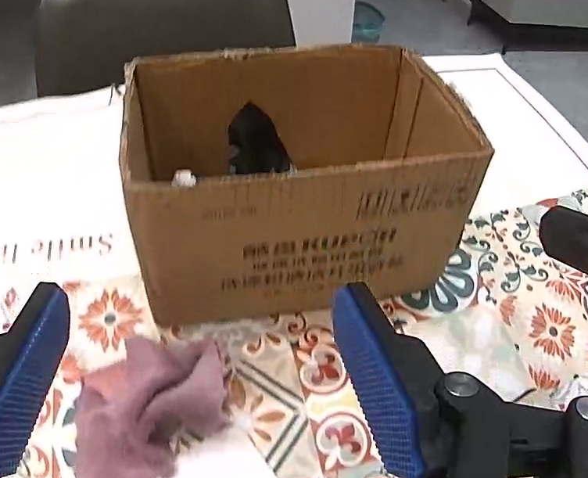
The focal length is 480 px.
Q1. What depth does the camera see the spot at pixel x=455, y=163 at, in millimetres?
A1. about 282 millimetres

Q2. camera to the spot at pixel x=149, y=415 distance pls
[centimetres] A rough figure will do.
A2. about 27 centimetres

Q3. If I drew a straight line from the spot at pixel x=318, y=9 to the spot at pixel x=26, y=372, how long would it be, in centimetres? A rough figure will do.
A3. about 153 centimetres

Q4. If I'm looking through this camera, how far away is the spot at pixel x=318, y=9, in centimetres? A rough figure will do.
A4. about 141 centimetres

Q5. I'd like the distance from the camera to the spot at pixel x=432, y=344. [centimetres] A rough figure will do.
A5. about 37 centimetres

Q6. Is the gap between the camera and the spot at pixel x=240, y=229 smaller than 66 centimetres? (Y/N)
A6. Y

